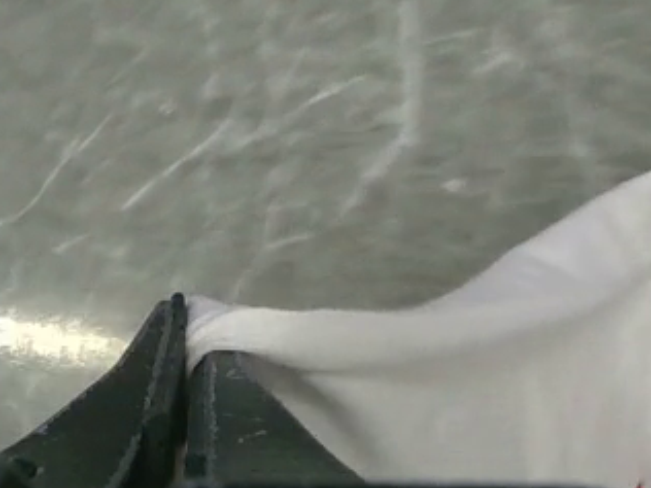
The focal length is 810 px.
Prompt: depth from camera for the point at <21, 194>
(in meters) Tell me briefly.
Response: The distance from the camera to the point at <21, 194> is 0.435 m.

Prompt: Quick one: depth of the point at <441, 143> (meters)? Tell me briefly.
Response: Relative to the camera, the point at <441, 143> sits at a depth of 0.501 m.

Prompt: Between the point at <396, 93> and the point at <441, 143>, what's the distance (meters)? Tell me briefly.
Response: The distance separating the point at <396, 93> and the point at <441, 143> is roughly 0.041 m.

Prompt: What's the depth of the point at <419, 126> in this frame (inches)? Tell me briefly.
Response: The estimated depth of the point at <419, 126> from the camera is 19.7 in.

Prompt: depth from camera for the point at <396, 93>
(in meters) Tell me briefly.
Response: Measured from the camera, the point at <396, 93> is 0.503 m away.

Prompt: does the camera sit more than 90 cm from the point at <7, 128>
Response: Nope.

